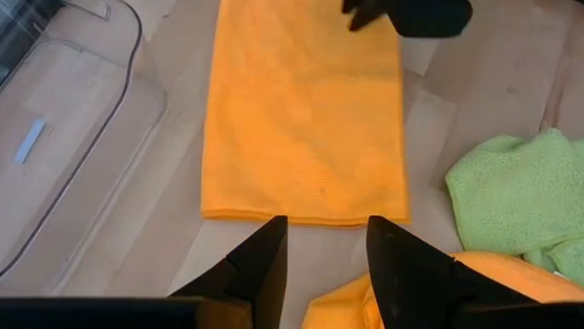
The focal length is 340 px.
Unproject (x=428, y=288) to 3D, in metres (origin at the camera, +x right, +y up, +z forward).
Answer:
(0.027, -0.024, 0.065)

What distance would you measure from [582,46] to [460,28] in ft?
0.84

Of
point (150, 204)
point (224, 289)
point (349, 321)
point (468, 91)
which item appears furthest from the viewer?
point (468, 91)

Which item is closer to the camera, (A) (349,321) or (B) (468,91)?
(A) (349,321)

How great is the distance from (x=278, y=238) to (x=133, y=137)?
0.970 feet

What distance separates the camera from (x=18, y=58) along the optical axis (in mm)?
345

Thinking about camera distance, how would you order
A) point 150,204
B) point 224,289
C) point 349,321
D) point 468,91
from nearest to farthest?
point 224,289, point 349,321, point 150,204, point 468,91

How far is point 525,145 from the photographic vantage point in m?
0.33

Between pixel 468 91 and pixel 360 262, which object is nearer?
pixel 360 262

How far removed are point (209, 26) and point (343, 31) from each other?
146 mm

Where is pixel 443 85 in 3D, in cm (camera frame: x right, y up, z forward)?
(16.9, 8.8, 37.9)

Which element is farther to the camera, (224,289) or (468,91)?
(468,91)

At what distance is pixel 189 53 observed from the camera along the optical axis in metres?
0.36

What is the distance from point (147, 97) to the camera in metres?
0.35

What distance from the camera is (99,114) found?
34.1 cm

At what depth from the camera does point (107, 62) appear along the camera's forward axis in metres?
0.35

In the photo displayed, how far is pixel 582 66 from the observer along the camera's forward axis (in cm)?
39.7

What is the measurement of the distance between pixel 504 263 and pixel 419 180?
0.359 ft

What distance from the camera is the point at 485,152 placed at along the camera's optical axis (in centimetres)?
32.8

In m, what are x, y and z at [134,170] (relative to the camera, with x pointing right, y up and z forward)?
(-0.152, -0.006, 0.329)

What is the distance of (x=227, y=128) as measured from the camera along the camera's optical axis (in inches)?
13.15

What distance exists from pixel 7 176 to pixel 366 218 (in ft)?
1.11

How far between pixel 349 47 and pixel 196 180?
211mm
